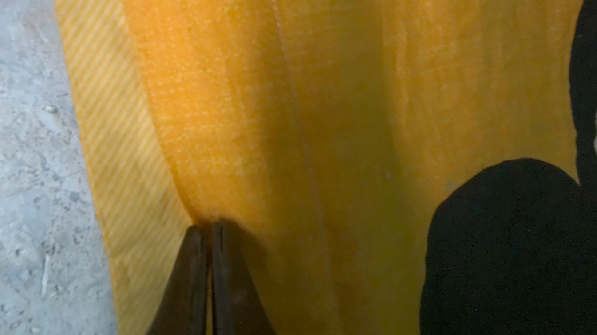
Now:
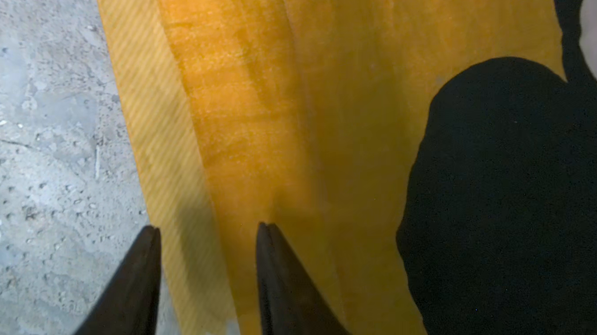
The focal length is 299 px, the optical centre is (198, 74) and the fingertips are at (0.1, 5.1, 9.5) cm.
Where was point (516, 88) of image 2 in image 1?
[530, 192]
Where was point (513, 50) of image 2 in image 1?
[529, 151]
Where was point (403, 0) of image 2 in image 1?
[418, 94]
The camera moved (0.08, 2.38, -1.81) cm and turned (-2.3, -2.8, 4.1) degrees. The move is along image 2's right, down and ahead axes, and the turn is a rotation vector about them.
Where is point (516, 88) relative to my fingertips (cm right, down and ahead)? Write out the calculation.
In image 1: (530, 192)
Lens distortion: small
With the camera's turn undone = (530, 192) rotated by (2.3, 2.8, -4.1) degrees = (567, 159)
Shift in y = 159 - 88 = 71 px
Pixels from centre = 159 - 74 = 85 px
Depth = (focal length * move down - pixels from centre * move ahead) / shift = (299 * 2.38 - 85 * (-1.81)) / 71 = (711.62 - (-153.85)) / 71 = 865.47 / 71 = 12.2 cm
Right of the camera = (x - centre x) * depth / focal length = (516 - 198) * 12.2 / 299 = 13.0 cm
Down from the camera = (y - centre y) * depth / focal length = (88 - 74) * 12.2 / 299 = 0.6 cm
From the fingertips = (right, down, depth) - fingertips = (13.0, 0.6, 12.2) - (0.1, 5.1, 9.5) = (12.9, -4.5, 2.7) cm
Is that point where the fingertips would close? no
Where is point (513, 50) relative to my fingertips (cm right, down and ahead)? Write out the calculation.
In image 1: (529, 151)
Lens distortion: small, but non-square pixels can throw off triangulation
Depth by eye: about 12.8 cm
Right of the camera = (x - centre x) * depth / focal length = (513 - 198) * 12.8 / 299 = 13.5 cm
Down from the camera = (y - centre y) * depth / focal length = (50 - 74) * 12.8 / 299 = -1.0 cm
From the fingertips = (right, down, depth) - fingertips = (13.5, -1.0, 12.8) - (0.1, 5.1, 9.5) = (13.4, -6.1, 3.3) cm
Is that point where the fingertips would close? no
